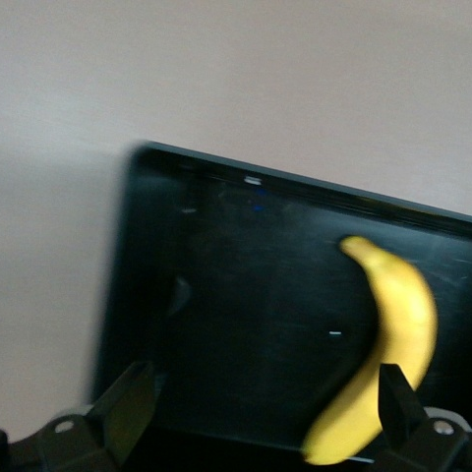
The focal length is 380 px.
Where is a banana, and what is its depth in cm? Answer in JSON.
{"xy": [395, 335], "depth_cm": 29.2}
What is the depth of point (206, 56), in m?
0.291
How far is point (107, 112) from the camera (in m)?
0.293
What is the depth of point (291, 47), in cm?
29.4
